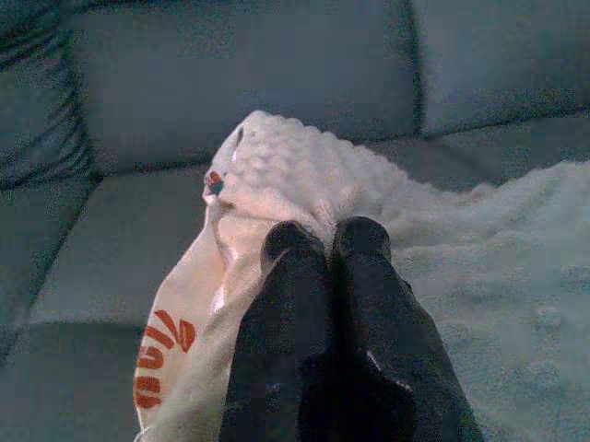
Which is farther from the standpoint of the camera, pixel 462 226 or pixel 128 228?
pixel 128 228

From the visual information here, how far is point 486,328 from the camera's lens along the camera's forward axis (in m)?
0.088

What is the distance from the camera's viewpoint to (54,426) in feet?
0.820

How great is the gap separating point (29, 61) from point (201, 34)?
0.242 metres

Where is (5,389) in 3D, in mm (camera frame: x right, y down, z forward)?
(-217, 126, 276)

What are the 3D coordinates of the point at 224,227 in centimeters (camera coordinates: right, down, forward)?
(-2.5, 0.3, 12.8)

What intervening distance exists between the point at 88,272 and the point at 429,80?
55.6 centimetres

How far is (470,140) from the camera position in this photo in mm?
584

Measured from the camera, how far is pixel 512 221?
125 millimetres

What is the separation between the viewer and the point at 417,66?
1.952 feet

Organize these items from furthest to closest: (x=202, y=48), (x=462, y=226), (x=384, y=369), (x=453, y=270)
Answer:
(x=202, y=48) > (x=462, y=226) > (x=453, y=270) > (x=384, y=369)

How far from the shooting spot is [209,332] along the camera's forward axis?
0.311ft

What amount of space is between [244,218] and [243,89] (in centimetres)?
46.5

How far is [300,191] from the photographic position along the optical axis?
0.123 meters

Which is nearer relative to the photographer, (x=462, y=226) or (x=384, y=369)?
(x=384, y=369)

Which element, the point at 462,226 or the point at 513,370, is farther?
the point at 462,226

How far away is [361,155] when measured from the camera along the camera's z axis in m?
0.163

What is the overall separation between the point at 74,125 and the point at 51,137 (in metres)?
0.035

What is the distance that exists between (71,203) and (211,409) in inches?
20.64

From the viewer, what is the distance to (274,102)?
55.3 cm

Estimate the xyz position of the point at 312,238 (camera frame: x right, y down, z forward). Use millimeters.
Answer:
(3, 4, 92)

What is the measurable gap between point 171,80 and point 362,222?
1.721 ft

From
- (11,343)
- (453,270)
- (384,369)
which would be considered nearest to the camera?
(384,369)
